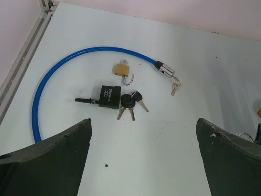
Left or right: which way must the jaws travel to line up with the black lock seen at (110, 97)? Relative to my fingers, the black lock seen at (110, 97) is on my left.
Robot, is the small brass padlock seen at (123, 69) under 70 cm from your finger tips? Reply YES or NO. YES.
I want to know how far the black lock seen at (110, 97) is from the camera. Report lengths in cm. In camera coordinates, the black lock seen at (110, 97) has a depth of 42.7 cm.
